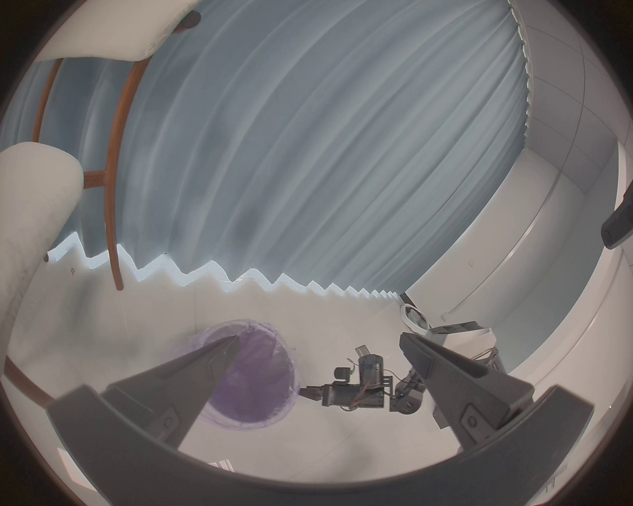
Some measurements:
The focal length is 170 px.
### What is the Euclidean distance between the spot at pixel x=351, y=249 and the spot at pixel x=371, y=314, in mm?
Roughly 679 mm in a straight line.

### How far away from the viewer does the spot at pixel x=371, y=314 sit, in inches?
Maybe 51.6 in.

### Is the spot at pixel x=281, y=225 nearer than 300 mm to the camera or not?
No

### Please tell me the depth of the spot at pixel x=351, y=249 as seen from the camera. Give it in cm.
It's roughly 95.0 cm from the lens.

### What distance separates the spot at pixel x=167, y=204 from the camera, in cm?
Somewhere near 40.9 cm.

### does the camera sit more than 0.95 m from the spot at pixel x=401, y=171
No

